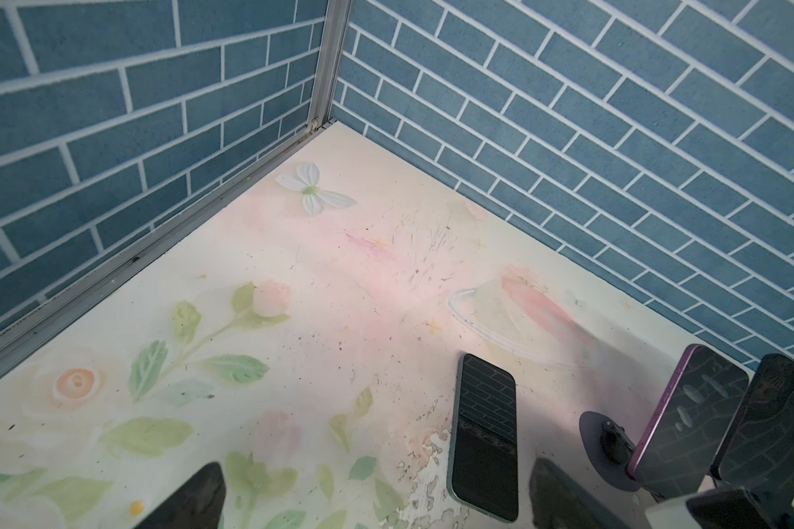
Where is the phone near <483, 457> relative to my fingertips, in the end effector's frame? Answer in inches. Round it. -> right: 4, down: 7, forward: 6
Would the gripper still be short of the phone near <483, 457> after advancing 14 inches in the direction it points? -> no
